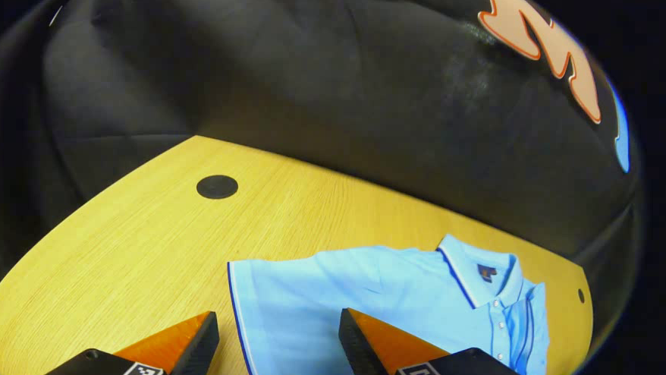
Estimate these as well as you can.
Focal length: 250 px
Measured from the camera, point (411,68) is 25.4 centimeters away.
The distance between the camera and point (299,322) comes out to 14.9 centimeters.
Between point (284,64) and point (320,268), the one more in the foreground is point (320,268).
The distance from the camera to point (315,116) is 31.6 centimeters.
